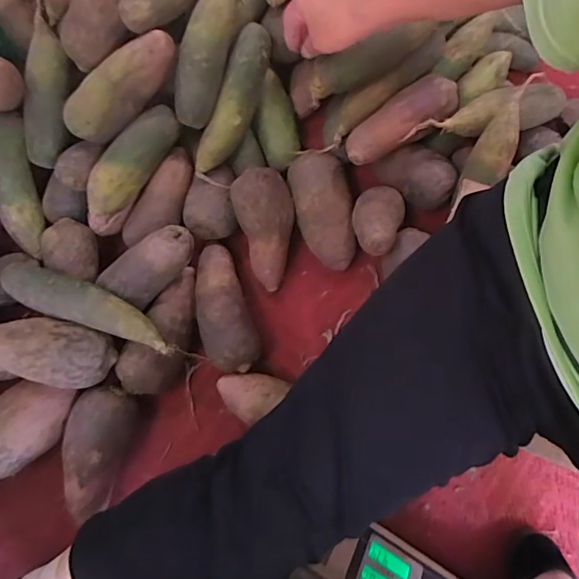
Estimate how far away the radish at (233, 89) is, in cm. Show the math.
Edges: (261, 25), (208, 172)
True size ≈ 21.3 cm
Size in the image = sqrt((261 - 208)^2 + (172 - 25)^2) = 156 px
Focal length ≈ 460 px
Depth = focal length * true size / size in the image = 460 * 21.3 / 156 = 62.8 cm
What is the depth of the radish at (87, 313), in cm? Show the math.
Edges: (0, 282), (174, 348)
True size ≈ 23.7 cm
Size in the image = sqrt((174 - 0)^2 + (348 - 282)^2) = 186 px
Depth = focal length * true size / size in the image = 460 * 23.7 / 186 = 58.6 cm
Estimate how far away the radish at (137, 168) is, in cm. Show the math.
Edges: (167, 106), (90, 226)
True size ≈ 19.0 cm
Size in the image = sqrt((167 - 90)^2 + (226 - 106)^2) = 143 px
Depth = focal length * true size / size in the image = 460 * 19.0 / 143 = 61.1 cm
